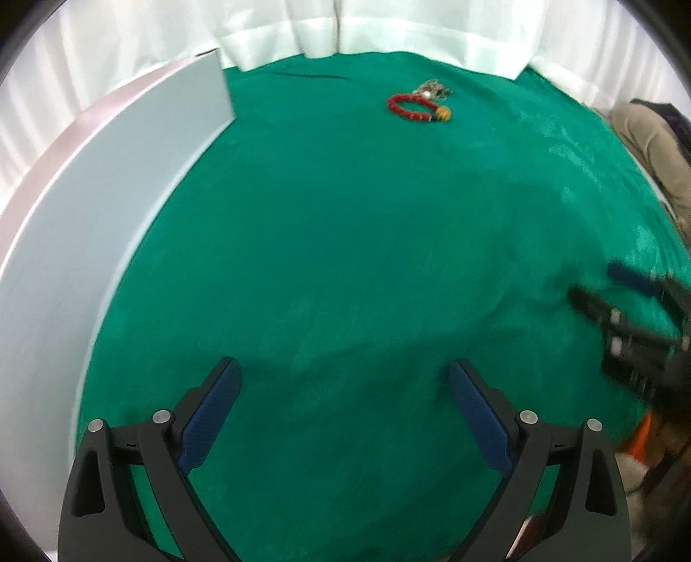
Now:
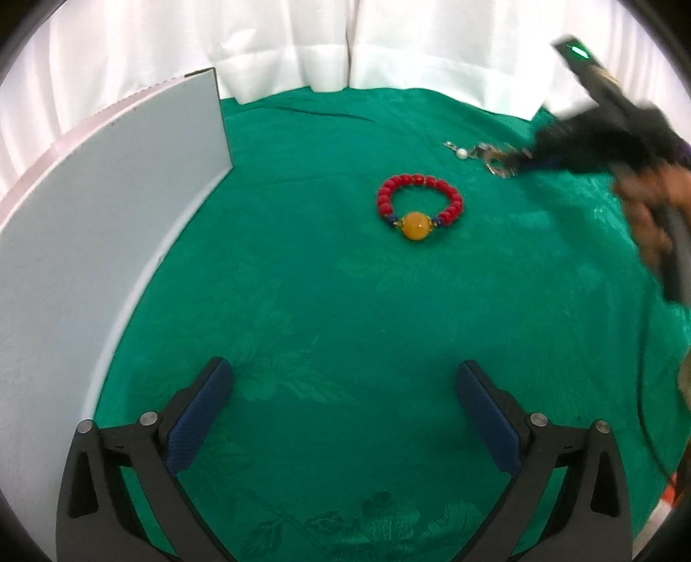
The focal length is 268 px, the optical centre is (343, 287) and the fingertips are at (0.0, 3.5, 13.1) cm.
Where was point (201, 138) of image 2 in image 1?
[210, 98]
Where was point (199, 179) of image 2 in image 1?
[205, 130]
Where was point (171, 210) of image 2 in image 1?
[177, 160]
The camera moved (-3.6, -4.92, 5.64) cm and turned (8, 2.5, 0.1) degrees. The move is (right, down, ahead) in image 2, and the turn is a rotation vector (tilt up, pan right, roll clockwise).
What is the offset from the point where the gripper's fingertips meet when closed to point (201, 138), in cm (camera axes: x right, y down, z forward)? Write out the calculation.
Same point in image 1: (210, 98)
Lens distortion: too large to triangulate
Depth by eye ≈ 15.2 cm
Right of the camera ≈ -10.3 cm
Down from the camera ≈ -10.8 cm
Offset = (right, down, depth) − fingertips = (-10.3, -10.8, 15.2) − (0.0, 3.5, 13.1) = (-10.3, -14.3, 2.1) cm
Would the fingertips close on that exact spot? no
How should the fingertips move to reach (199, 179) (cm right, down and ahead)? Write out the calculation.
Same point in image 1: (205, 130)
Lens distortion: too large to triangulate
Depth by eye ≈ 16.4 cm
Right of the camera ≈ -10.5 cm
Down from the camera ≈ -7.9 cm
Offset = (right, down, depth) − fingertips = (-10.5, -7.9, 16.4) − (0.0, 3.5, 13.1) = (-10.5, -11.4, 3.3) cm
Would the fingertips close on that exact spot? no
